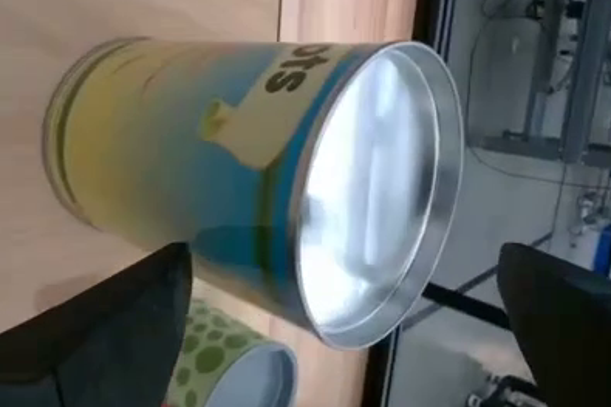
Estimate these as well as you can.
For alignment with the can located at x=266, y=150, what lateral step should the arm take?
Left 0.7 in

What vertical correction in the tool frame aligns the tool tip with the can located at x=266, y=150?
Up 1.0 in

